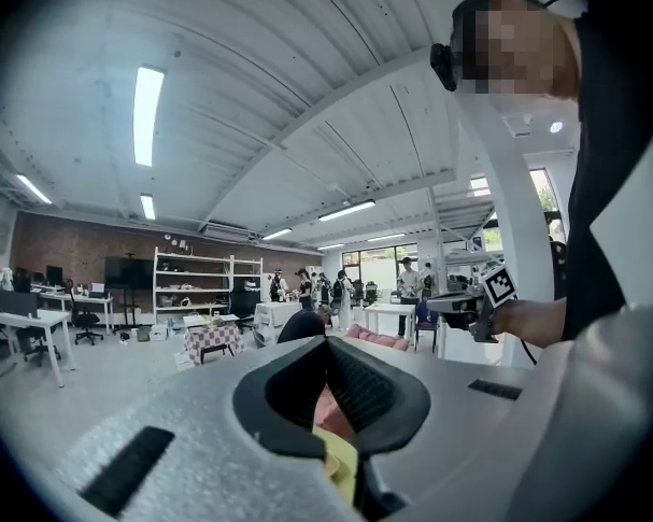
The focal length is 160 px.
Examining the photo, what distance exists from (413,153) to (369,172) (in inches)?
28.61

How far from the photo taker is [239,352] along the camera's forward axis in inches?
80.96

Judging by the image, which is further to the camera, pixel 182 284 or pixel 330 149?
pixel 182 284

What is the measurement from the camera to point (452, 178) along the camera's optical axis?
6.856 feet

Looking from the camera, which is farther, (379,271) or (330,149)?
(379,271)

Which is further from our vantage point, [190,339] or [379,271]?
[379,271]

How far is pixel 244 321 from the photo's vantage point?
4279 millimetres

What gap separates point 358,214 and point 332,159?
84.64 inches

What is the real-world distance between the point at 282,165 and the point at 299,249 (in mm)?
3527

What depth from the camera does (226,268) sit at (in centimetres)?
434.6

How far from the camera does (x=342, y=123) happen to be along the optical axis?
4.681 feet

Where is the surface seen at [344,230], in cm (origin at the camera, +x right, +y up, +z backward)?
(58.5, 96.4, -510.7)

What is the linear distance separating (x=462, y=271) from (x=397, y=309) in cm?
155.9

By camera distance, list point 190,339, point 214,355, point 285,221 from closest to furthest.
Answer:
point 190,339 < point 214,355 < point 285,221

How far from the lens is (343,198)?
3.20 meters

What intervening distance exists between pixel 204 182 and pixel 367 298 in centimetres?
476.9

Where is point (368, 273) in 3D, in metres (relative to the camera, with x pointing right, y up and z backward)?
(1.257, -0.390, -4.781)

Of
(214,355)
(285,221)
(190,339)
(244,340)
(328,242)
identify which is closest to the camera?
(190,339)

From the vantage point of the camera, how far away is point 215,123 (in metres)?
1.19

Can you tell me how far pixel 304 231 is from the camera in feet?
17.02

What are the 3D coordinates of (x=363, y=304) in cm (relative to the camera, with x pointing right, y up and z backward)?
(108.5, -128.2, -468.6)

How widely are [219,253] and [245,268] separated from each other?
0.93m

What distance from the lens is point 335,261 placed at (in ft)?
16.67
